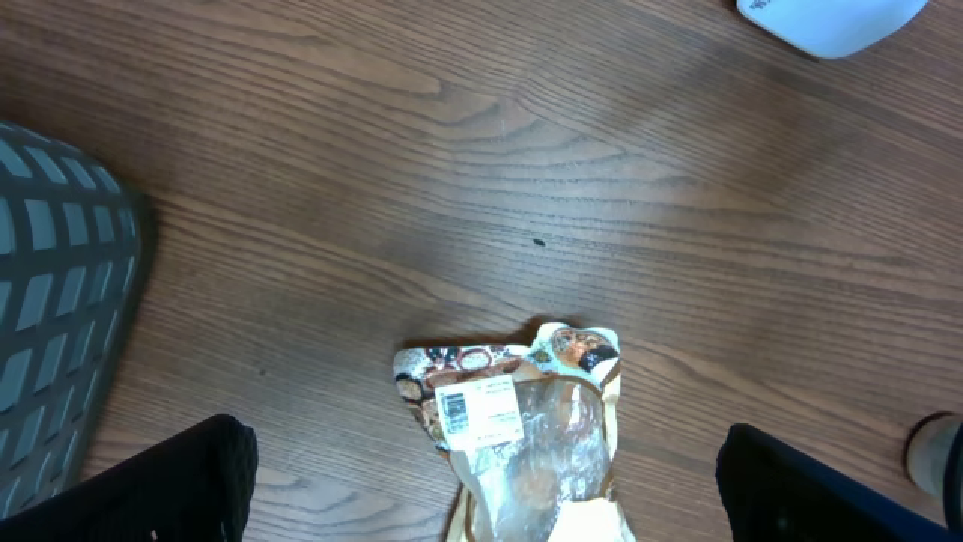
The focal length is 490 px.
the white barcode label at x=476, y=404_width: 0.048 metres
